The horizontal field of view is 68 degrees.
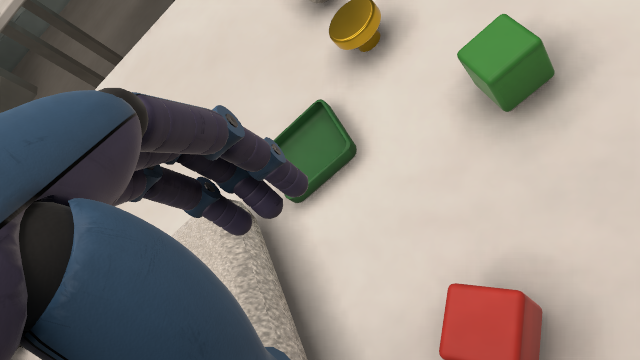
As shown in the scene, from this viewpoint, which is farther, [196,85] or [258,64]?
[196,85]

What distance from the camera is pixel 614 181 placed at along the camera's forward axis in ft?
1.078

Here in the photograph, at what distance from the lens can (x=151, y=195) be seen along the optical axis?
196 mm

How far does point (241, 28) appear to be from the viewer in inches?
28.75

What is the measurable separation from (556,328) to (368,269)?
15.6 centimetres

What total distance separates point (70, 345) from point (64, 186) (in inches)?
1.13

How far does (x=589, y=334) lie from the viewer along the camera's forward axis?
0.301 meters

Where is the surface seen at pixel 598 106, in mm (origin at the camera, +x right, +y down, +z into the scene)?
(209, -55, 356)

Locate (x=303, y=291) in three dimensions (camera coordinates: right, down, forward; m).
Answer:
(-0.016, 0.106, 0.451)

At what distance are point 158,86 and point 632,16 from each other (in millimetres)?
693

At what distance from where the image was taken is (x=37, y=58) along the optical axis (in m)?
4.713

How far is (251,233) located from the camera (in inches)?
18.39

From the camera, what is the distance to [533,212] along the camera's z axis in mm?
353

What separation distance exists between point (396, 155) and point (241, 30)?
39.6 cm

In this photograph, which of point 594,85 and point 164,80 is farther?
point 164,80

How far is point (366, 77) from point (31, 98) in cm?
457.6

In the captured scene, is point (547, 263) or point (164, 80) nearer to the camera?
point (547, 263)

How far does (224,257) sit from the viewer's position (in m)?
0.437

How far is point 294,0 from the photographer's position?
67.2 centimetres

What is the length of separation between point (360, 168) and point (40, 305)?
40.5cm

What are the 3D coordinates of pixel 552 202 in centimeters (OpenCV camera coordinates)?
(17.1, 1.6, 34.8)

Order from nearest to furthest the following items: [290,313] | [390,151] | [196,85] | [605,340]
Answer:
[605,340] < [290,313] < [390,151] < [196,85]

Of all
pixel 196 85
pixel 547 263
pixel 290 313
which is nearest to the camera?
pixel 547 263
